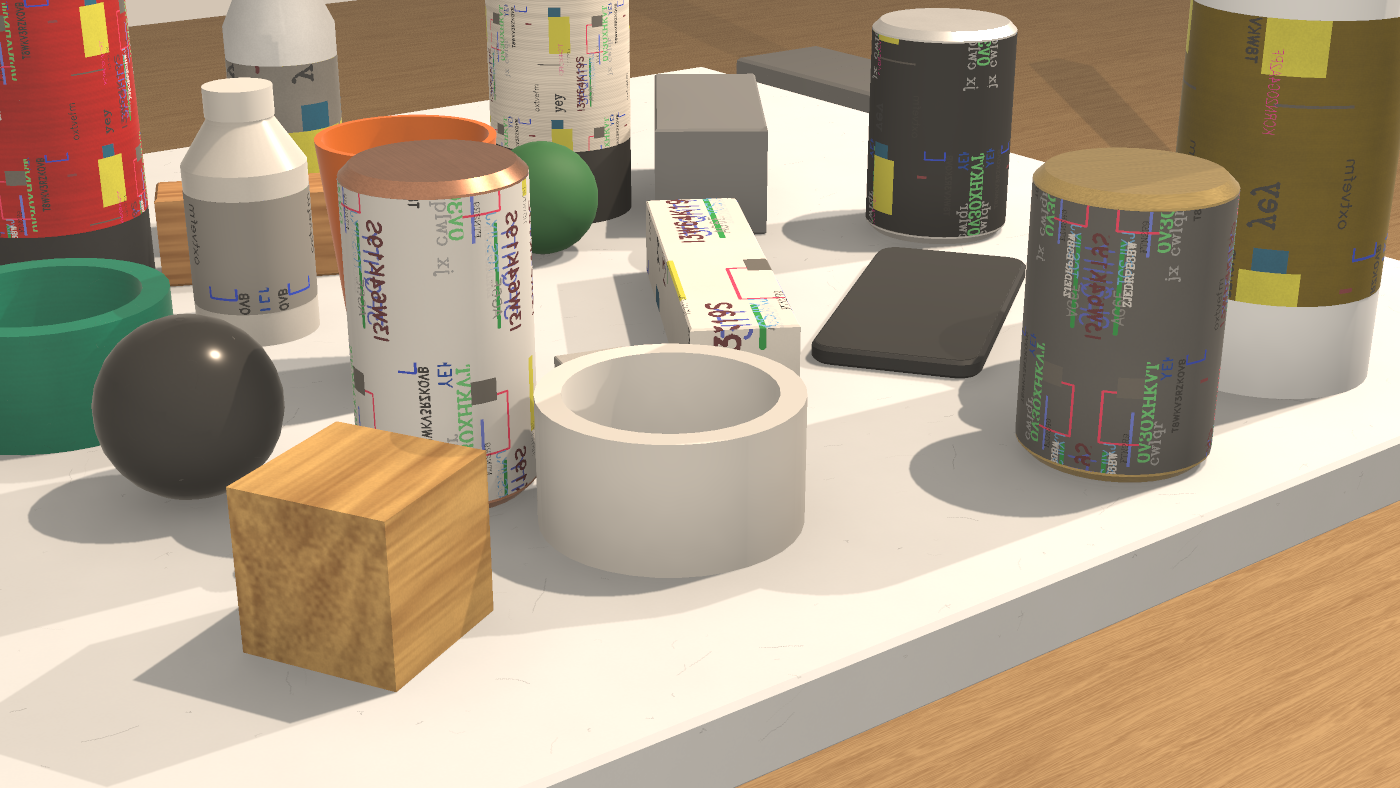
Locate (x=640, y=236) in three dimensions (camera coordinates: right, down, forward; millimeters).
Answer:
(-31, -83, 976)

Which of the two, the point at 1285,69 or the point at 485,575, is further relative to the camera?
the point at 1285,69

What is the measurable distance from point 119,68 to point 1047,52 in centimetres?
417.5

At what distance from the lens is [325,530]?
53.9 cm

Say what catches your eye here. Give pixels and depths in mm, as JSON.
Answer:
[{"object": "bottle", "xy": [250, 216], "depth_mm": 799}, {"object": "ball", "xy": [187, 406], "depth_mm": 635}]

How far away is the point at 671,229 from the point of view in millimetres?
861

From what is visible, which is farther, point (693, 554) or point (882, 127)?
point (882, 127)

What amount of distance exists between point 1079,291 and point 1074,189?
0.120ft

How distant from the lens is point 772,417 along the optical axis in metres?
0.621

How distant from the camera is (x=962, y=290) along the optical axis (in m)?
0.868

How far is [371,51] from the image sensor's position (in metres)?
4.793

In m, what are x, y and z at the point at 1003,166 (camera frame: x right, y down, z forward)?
(0.157, -0.118, 0.962)

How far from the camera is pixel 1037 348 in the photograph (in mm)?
688

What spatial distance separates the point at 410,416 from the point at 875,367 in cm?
23.1

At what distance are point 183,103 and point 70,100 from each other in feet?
11.734

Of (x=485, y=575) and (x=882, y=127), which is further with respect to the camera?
(x=882, y=127)

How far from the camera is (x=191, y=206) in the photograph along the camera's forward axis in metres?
0.805

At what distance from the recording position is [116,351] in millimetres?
650
